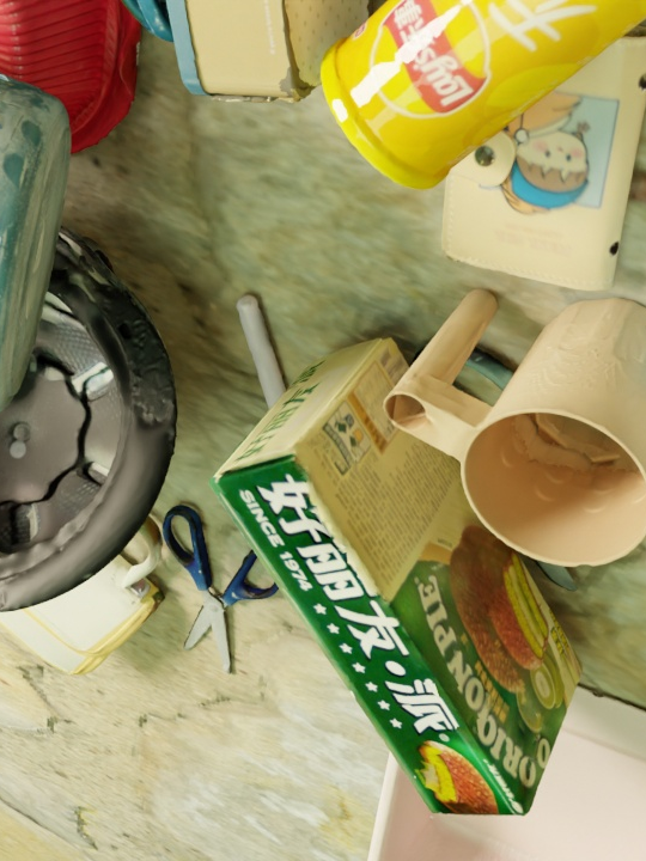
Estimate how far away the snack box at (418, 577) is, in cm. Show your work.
Edge pixels: (289, 387), (532, 802)
Physical size ~ 25.5 cm
Size in pixels = sqrt((532 - 289)**2 + (802 - 387)**2) = 481 px
Focal length ~ 1100 px
Distance = focal length * physical size / size in pixels = 1100 * 25.5 / 481 = 58.3 cm
